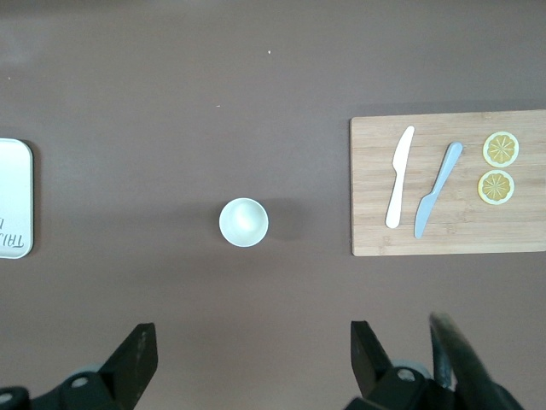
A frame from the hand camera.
[request] What distance is pixel (100, 224) from the camera at, in inches?
[reply] I'd estimate 23.8in.
[request] Would you say pixel (52, 396) sits under 2in away from the camera? Reply YES or NO.
[reply] NO.
[request] I need the actual distance from pixel (52, 396) to pixel (275, 175), not the on-screen one. (Unit: inches)
[reply] Looks like 19.6in.
[request] Quick check: how far is pixel (121, 126) from pixel (100, 224), in inches?
[reply] roughly 7.2in
